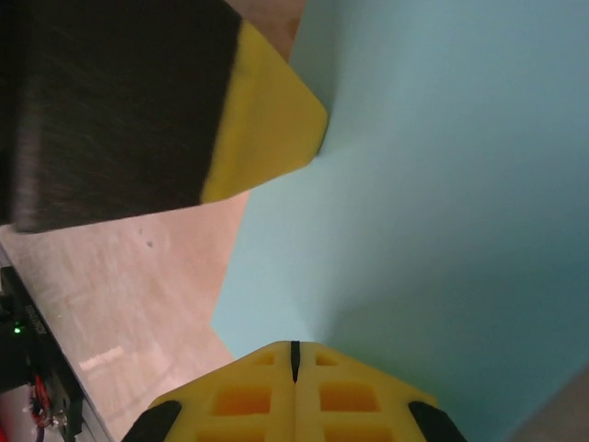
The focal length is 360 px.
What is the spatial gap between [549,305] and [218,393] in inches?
2.62

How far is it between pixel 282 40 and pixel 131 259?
0.460 feet

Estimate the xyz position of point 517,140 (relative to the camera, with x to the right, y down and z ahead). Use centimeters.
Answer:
(4.3, -1.6, 6.9)

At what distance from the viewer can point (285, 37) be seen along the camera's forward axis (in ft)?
0.334

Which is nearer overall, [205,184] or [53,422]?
[205,184]

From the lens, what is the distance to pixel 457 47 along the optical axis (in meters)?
0.074

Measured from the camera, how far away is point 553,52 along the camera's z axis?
6.4 cm

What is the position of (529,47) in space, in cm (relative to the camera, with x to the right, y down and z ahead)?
(4.3, -3.3, 6.6)

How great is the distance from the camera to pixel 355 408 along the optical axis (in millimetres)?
72

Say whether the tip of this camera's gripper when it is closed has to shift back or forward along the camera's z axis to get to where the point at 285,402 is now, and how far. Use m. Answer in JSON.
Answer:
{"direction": "back", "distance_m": 0.030}

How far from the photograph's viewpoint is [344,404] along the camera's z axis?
0.236 ft

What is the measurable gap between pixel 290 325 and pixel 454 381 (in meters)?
0.052

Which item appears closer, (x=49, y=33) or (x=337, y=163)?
(x=49, y=33)

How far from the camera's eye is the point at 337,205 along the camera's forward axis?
0.100 m

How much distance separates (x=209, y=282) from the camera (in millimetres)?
146

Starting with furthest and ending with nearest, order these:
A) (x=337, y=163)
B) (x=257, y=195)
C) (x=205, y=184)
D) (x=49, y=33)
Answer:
1. (x=257, y=195)
2. (x=337, y=163)
3. (x=205, y=184)
4. (x=49, y=33)

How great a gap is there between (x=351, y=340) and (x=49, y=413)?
37.0cm

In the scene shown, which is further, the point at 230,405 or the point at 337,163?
the point at 337,163

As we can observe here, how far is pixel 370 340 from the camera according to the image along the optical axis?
3.91 inches

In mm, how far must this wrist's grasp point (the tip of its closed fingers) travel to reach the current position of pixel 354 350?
19

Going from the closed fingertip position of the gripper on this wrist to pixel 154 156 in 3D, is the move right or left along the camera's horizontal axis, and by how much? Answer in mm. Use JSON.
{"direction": "left", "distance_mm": 27}

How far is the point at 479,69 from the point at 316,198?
5.0 centimetres

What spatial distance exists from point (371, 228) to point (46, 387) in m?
0.379

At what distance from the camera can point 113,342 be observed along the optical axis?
0.227m

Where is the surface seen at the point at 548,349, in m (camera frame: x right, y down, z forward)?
(0.051, 0.025, 0.071)

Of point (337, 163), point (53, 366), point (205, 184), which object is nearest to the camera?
point (205, 184)

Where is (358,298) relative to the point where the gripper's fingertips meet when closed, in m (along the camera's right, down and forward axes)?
(0.017, -0.015, 0.007)
